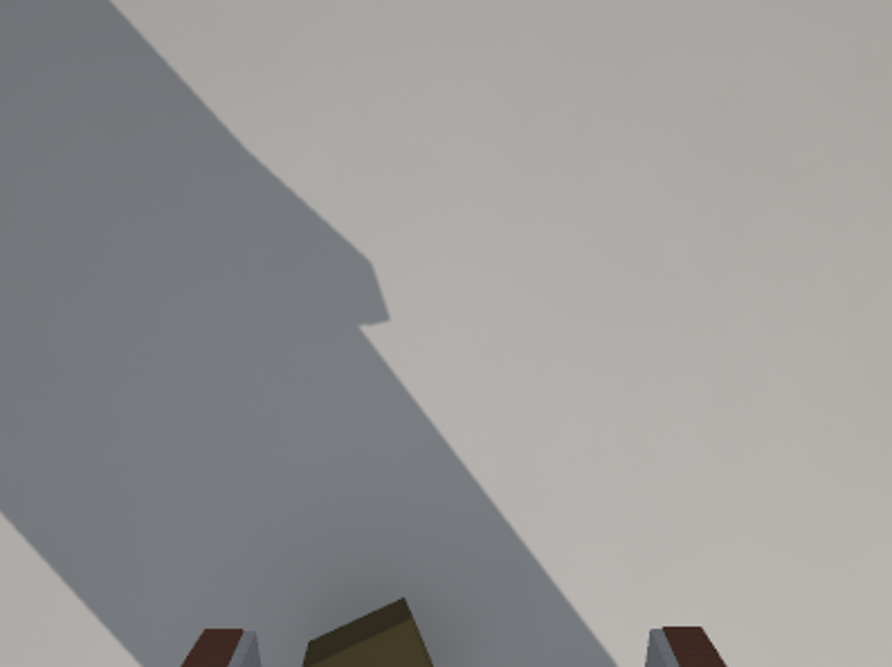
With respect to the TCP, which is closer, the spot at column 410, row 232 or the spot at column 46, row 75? My pick is the spot at column 410, row 232.
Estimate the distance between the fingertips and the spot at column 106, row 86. 16.2cm in a straight line.
